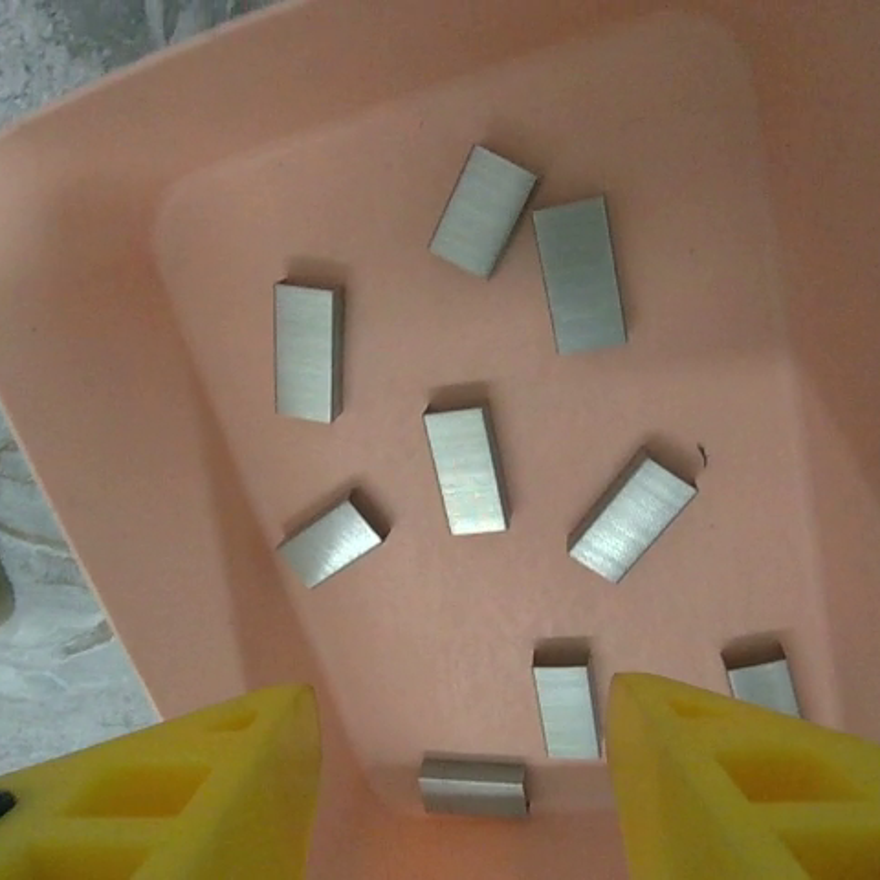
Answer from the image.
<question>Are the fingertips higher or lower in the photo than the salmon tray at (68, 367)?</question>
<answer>lower</answer>
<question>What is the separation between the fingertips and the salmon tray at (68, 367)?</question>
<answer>3.3 inches</answer>
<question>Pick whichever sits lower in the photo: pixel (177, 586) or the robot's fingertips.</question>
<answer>the robot's fingertips</answer>
